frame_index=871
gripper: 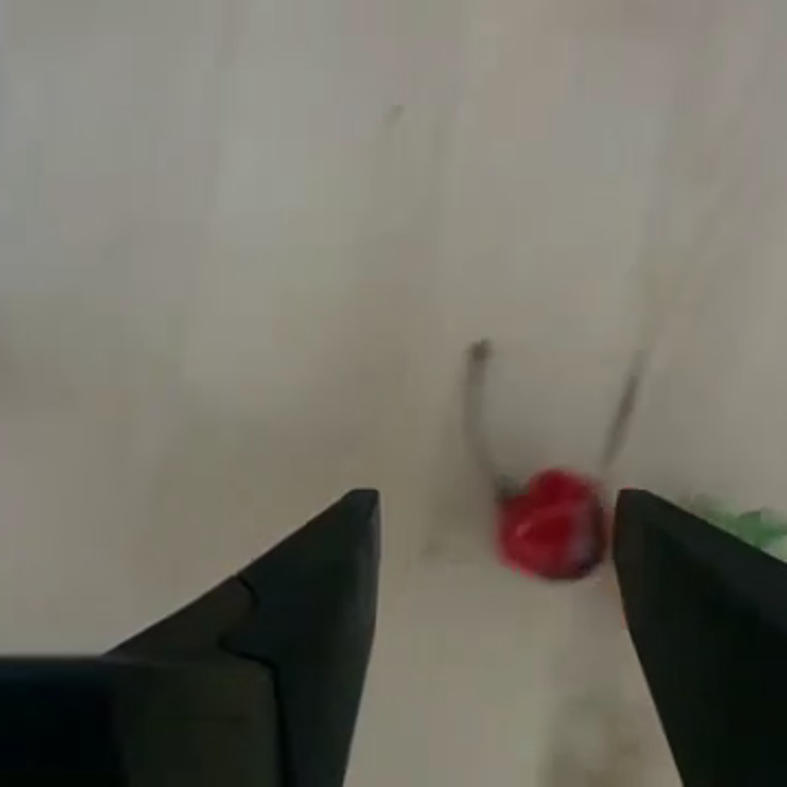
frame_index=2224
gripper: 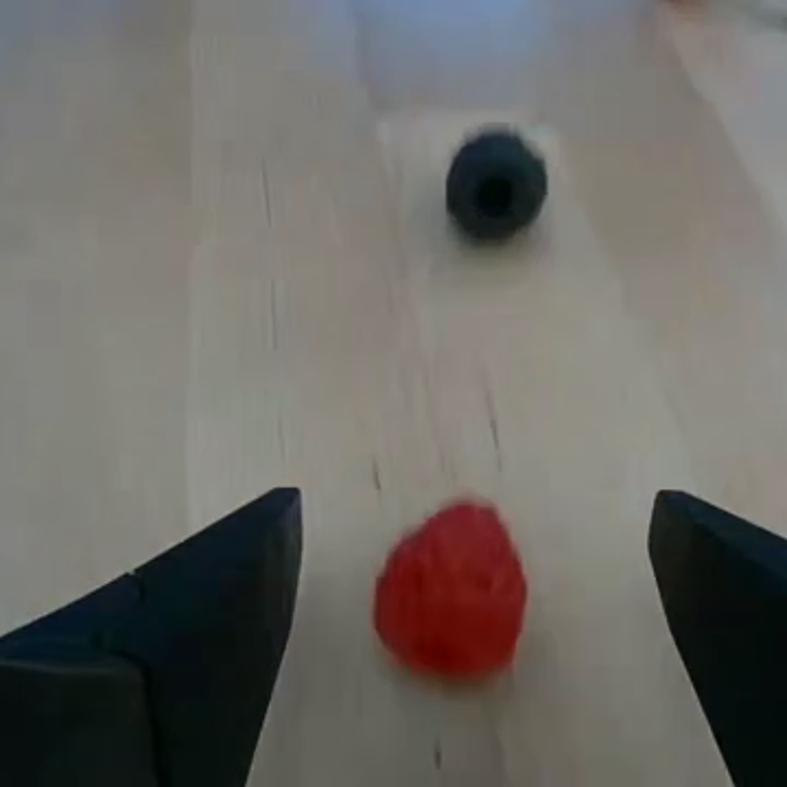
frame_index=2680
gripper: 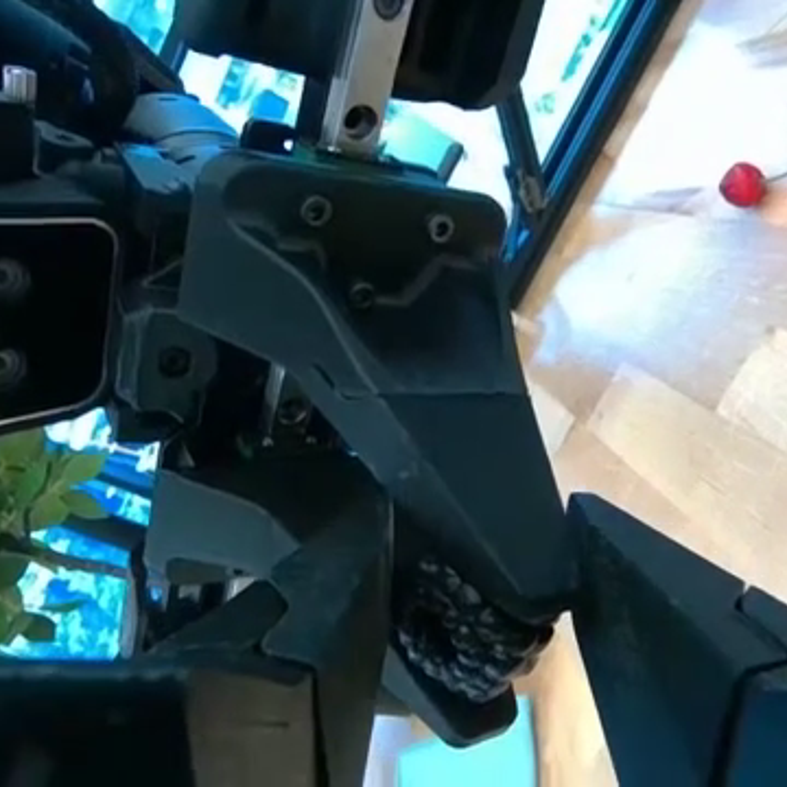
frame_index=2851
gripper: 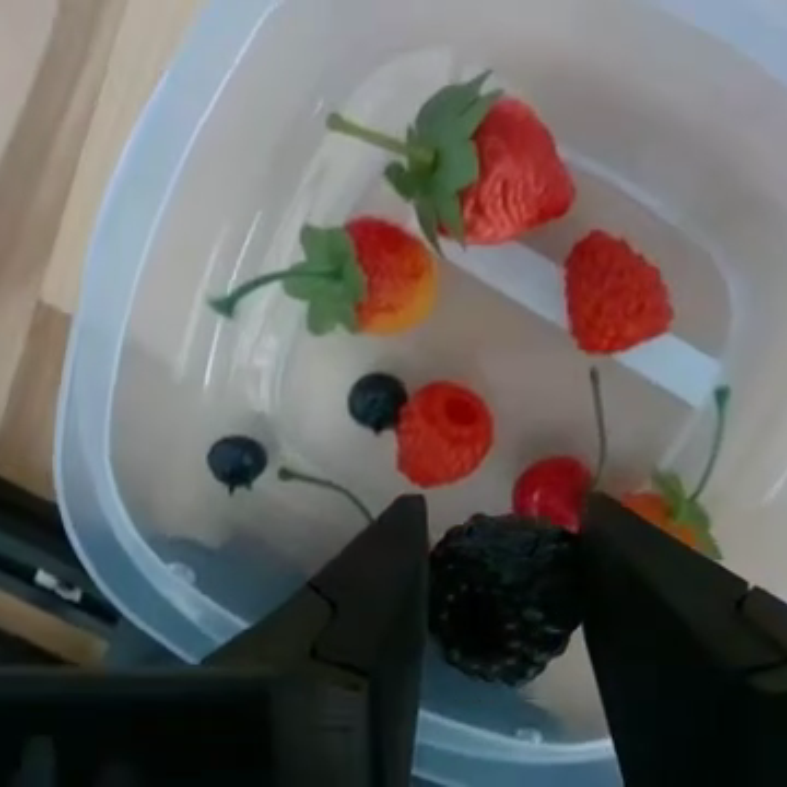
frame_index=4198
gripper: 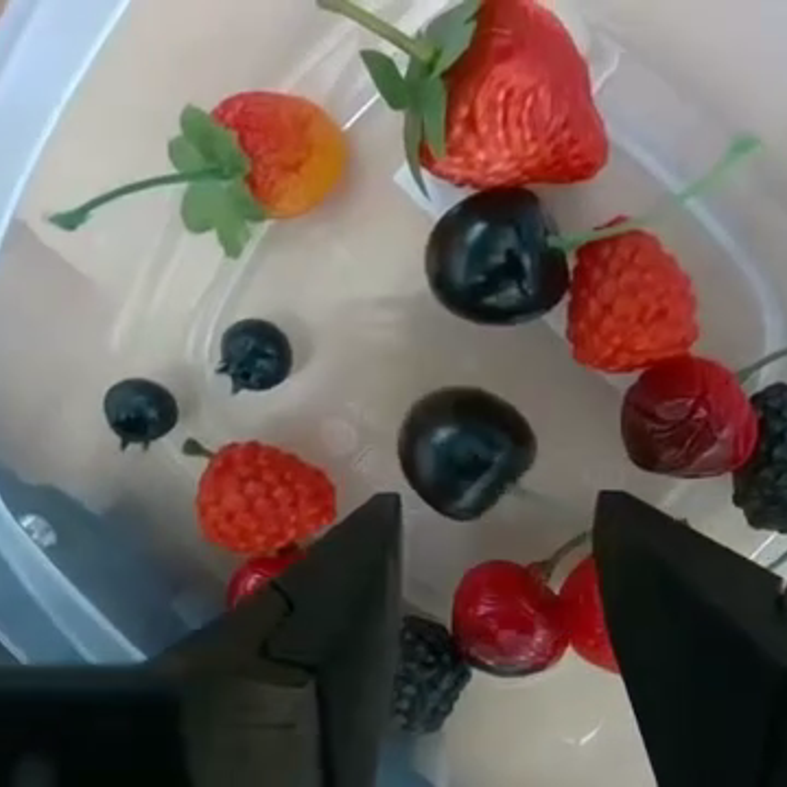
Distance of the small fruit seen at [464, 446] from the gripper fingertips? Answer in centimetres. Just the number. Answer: 2.8
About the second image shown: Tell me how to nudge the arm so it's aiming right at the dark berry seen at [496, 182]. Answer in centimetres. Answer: 0.8 right; 4.7 up
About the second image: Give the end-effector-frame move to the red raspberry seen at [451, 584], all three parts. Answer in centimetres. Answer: 0.5 left; 0.7 down; 0.6 back
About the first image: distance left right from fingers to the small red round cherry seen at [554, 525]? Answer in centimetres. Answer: 1.9 right
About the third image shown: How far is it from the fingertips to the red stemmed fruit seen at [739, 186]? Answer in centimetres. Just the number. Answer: 33.3
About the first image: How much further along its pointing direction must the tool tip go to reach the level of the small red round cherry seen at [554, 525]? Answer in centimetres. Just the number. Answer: 3.7
